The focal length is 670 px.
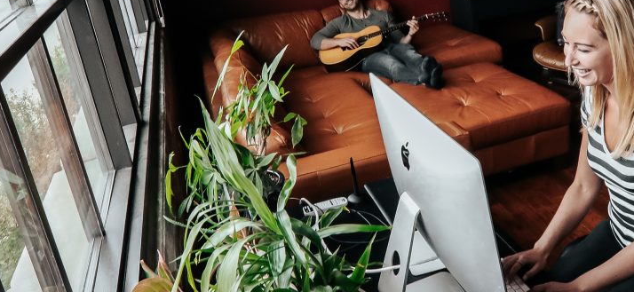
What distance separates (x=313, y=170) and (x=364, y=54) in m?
1.95

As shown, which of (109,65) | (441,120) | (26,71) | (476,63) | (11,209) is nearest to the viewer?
(11,209)

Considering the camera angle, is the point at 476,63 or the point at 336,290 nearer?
the point at 336,290

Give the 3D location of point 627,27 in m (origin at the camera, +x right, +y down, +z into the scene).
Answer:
(0.71, -0.27, 1.45)

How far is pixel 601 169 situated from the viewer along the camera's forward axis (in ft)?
5.49

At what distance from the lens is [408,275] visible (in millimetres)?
1458

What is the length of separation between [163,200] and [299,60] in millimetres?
2854

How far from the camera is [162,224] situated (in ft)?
6.80

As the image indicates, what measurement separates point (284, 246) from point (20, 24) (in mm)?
738

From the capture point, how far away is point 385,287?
1.47 metres

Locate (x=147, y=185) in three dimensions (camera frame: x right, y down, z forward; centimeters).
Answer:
(-52, 12, 215)

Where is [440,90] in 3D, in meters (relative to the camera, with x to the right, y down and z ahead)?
(0.76, -0.34, 4.01)

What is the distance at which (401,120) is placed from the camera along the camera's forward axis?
1.36m

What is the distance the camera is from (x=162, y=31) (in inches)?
170

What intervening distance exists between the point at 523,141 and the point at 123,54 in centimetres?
212

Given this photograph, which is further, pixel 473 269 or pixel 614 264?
pixel 614 264

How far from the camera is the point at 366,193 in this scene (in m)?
2.10

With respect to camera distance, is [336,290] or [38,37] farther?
[38,37]

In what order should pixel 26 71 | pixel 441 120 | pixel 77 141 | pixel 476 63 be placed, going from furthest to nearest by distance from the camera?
pixel 476 63, pixel 441 120, pixel 77 141, pixel 26 71

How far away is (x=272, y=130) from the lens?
9.94 feet

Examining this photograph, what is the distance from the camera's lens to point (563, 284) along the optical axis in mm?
1392

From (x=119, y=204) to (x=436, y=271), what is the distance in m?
0.95

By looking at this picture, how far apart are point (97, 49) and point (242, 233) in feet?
3.92
